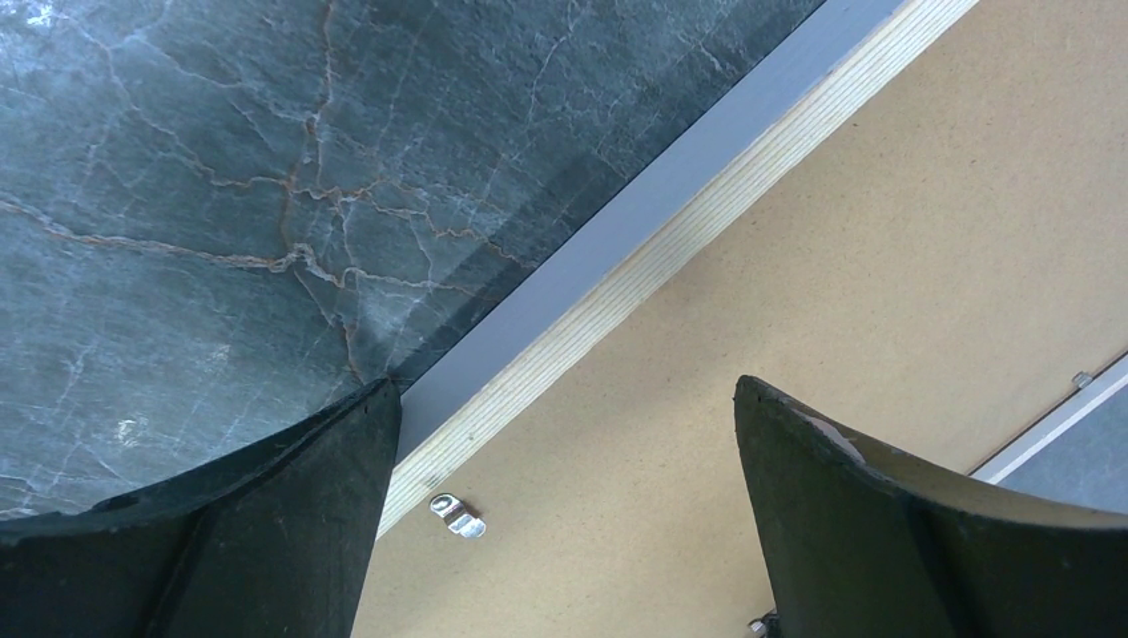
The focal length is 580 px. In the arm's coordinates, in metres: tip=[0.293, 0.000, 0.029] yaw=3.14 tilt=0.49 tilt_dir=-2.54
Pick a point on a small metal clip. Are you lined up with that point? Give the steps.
Small metal clip: at (456, 516)
Spot straight below the gripper: (552, 373)
Gap right in the picture ≈ -0.032 m
Gap up in the picture ≈ -0.047 m
Picture right, in the arm's axes = (cos(yaw), sin(yaw)) = (cos(3.14), sin(3.14)) = (-1.000, 0.002)
Picture up, in the arm's axes = (-sin(yaw), cos(yaw)) = (-0.002, -1.000)
Move = gap right × picture right + gap up × picture up = -0.032 × (-1.000, 0.002) + (-0.047) × (-0.002, -1.000) = (0.032, 0.047) m
New position = tip + move = (0.293, 0.000) + (0.032, 0.047) = (0.325, 0.047) m
Length of the move = √(0.032² + 0.047²) = 0.057 m
Lined up (within 0.02 m)? 0.057 ≥ 0.02, so no
